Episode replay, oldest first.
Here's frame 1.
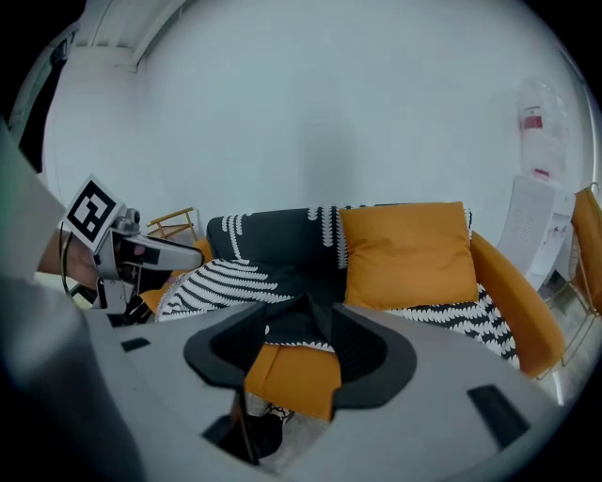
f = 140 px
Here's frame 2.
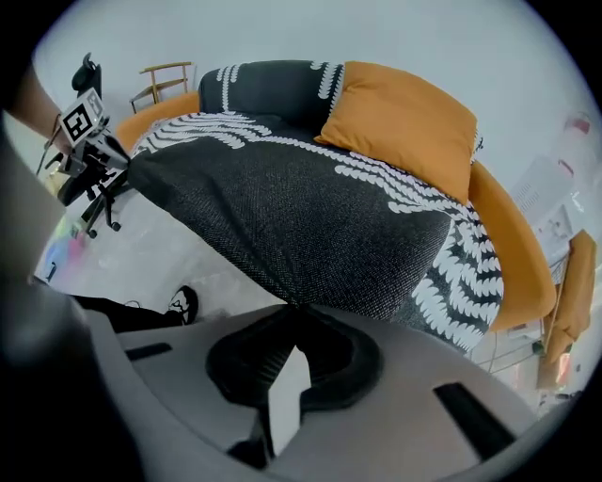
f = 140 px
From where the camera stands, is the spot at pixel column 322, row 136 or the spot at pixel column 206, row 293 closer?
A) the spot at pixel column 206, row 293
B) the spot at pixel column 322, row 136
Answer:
B
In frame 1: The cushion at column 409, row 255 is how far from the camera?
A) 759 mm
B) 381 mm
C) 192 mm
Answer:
B
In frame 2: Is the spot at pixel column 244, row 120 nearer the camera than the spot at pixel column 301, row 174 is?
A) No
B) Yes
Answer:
A
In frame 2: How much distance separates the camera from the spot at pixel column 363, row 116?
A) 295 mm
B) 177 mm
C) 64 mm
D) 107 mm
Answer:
A
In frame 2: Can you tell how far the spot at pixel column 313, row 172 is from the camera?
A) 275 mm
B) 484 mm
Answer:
A
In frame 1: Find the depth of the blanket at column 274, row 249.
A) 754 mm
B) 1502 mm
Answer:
A
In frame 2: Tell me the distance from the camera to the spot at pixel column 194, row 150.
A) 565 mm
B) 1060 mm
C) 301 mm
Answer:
C
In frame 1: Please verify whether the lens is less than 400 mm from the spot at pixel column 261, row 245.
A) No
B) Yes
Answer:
A
